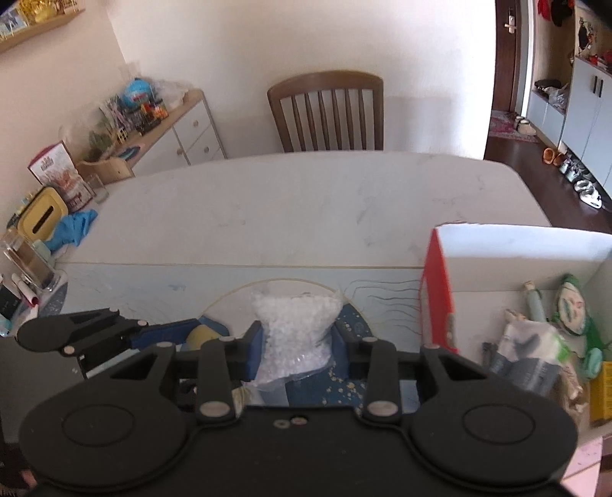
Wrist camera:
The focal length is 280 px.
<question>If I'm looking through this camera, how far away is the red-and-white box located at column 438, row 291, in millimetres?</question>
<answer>223 millimetres</answer>
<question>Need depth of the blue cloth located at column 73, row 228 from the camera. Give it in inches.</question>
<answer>20.4 inches</answer>
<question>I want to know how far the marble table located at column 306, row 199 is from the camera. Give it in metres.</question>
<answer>0.450 metres</answer>
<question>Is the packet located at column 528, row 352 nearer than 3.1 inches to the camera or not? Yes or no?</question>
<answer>No</answer>
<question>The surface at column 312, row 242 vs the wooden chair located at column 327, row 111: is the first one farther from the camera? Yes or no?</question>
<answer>No</answer>
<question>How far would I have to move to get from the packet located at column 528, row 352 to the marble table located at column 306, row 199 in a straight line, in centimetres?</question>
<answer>37.4 centimetres</answer>
